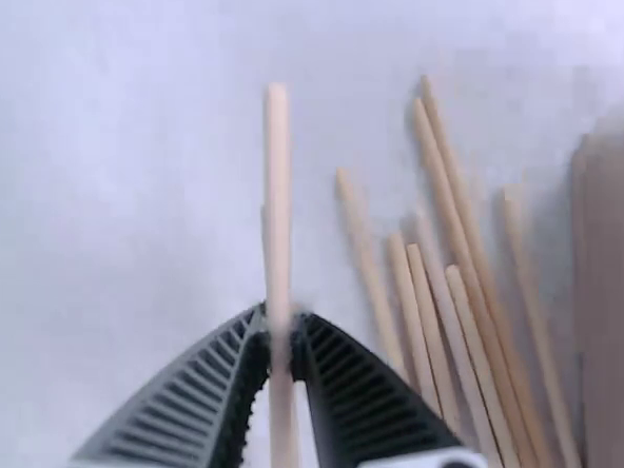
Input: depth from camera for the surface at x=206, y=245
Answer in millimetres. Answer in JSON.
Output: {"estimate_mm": 180}
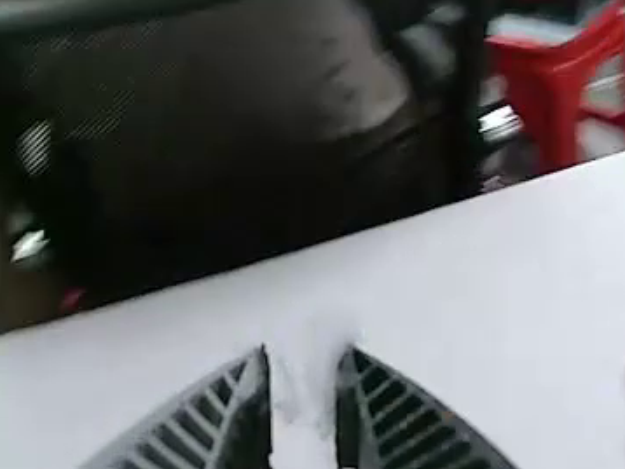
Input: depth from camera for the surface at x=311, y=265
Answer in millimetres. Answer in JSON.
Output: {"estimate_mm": 512}
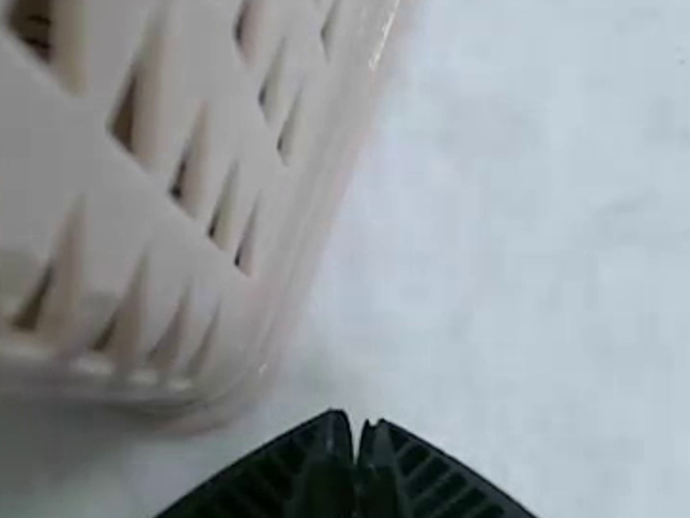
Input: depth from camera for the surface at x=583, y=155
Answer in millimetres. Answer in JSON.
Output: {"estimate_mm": 142}
